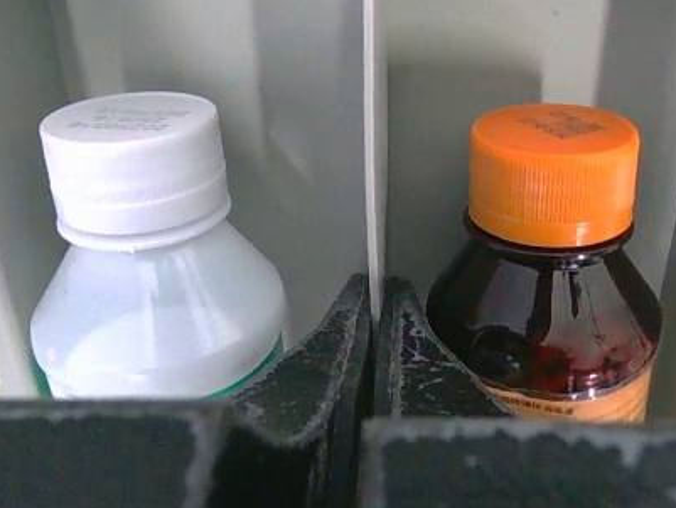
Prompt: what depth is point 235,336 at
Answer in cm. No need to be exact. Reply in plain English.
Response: 11 cm.

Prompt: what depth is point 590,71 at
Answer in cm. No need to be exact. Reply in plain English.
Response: 13 cm.

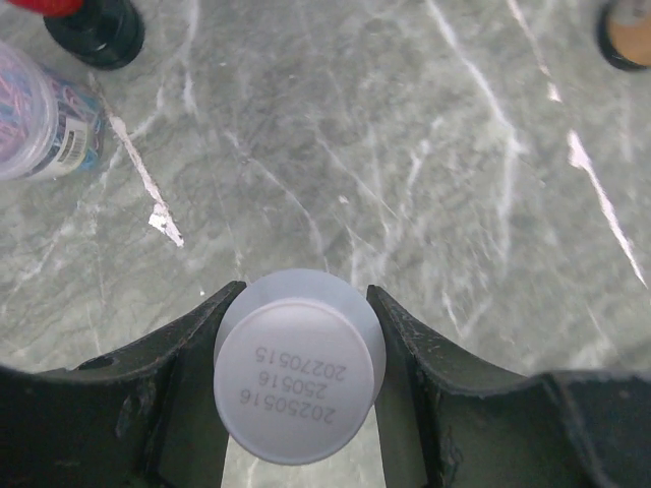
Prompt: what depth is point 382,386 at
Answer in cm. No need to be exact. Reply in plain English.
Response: 11 cm.

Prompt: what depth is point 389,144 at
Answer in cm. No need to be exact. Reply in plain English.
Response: 22 cm.

